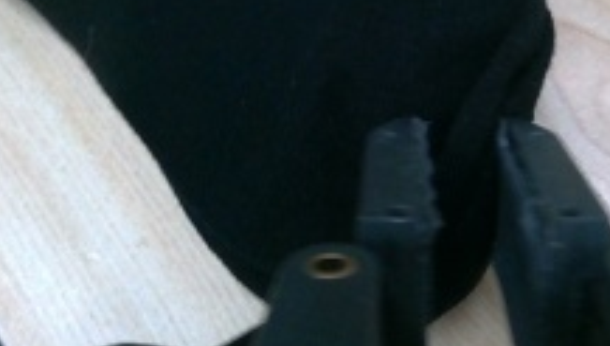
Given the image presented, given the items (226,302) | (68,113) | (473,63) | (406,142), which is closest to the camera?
(406,142)

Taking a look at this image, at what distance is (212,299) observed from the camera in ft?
0.43

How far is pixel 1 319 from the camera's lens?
0.486 ft

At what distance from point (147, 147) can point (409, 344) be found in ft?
0.29

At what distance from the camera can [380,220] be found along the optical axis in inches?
2.65

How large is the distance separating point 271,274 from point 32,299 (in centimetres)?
6.5

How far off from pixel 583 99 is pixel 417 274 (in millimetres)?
75

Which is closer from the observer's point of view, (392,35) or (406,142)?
(406,142)

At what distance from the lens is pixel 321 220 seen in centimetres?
11.0

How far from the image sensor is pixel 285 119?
119 millimetres

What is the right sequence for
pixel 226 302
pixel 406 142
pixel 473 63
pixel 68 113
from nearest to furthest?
pixel 406 142, pixel 473 63, pixel 226 302, pixel 68 113

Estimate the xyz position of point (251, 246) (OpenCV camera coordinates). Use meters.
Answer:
(-0.009, 0.013, 0.114)

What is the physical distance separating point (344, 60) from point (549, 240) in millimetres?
65

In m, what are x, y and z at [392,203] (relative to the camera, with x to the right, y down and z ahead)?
(0.010, 0.003, 0.069)

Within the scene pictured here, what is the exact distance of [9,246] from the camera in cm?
15.2

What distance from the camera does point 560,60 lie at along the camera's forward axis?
124mm

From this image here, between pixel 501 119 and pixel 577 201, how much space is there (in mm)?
29

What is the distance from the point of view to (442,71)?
0.11 metres

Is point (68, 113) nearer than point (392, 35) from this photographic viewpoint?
No

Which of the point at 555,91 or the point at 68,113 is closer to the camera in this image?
the point at 555,91

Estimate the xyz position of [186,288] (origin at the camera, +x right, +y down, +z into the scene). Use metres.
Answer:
(-0.024, 0.024, 0.137)

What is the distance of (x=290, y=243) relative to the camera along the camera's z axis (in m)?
0.11

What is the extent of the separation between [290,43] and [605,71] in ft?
0.22
